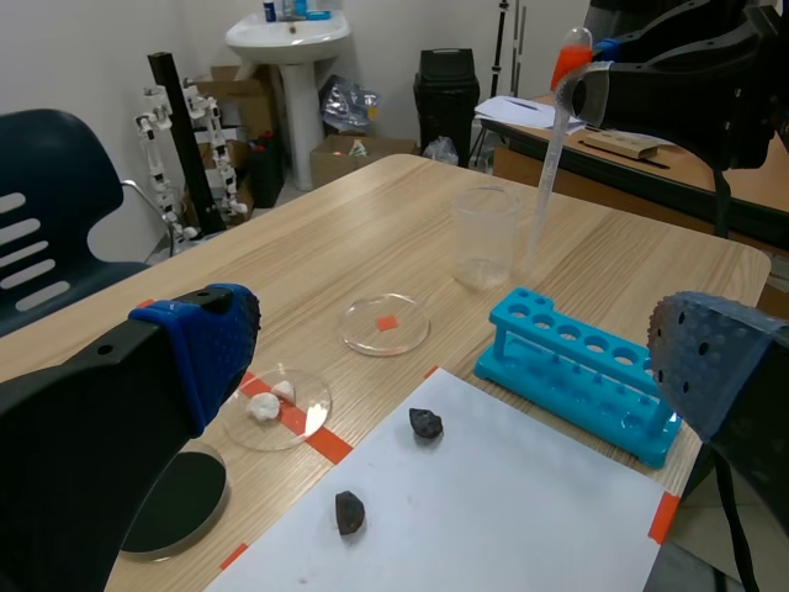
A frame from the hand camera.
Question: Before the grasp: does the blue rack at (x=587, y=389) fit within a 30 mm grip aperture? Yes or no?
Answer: no

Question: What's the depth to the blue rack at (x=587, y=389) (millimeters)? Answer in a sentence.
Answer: The estimated depth of the blue rack at (x=587, y=389) from the camera is 405 mm.

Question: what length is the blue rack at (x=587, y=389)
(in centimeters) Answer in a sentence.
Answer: Based on the photo, the length of the blue rack at (x=587, y=389) is estimated at 16.0 cm.

